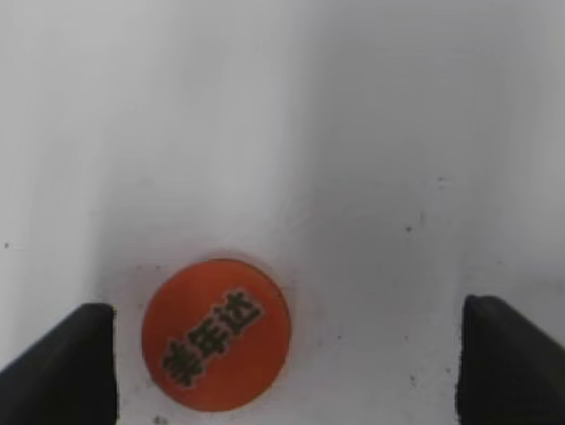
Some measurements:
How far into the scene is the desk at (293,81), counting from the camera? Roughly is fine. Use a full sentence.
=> The estimated depth of the desk at (293,81) from the camera is 6 inches.
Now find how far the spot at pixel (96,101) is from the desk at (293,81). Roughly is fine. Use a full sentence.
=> Going straight from the desk at (293,81) to the spot at pixel (96,101) covers 2 inches.
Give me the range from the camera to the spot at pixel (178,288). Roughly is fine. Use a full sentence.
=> The picture puts the spot at pixel (178,288) at a depth of 5 inches.
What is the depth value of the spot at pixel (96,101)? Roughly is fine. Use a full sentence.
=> The distance from the camera to the spot at pixel (96,101) is 6 inches.
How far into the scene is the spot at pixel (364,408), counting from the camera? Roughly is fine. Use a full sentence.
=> The spot at pixel (364,408) appears at a camera distance of 6 inches.
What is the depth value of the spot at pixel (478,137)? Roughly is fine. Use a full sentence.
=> The z-distance from the camera to the spot at pixel (478,137) is 6 inches.
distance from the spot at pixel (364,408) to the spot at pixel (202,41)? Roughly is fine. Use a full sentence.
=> The 3D distance between the spot at pixel (364,408) and the spot at pixel (202,41) comes to 3 inches.
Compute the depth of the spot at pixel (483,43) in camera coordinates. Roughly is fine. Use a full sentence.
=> The spot at pixel (483,43) lies at roughly 6 inches from the camera.
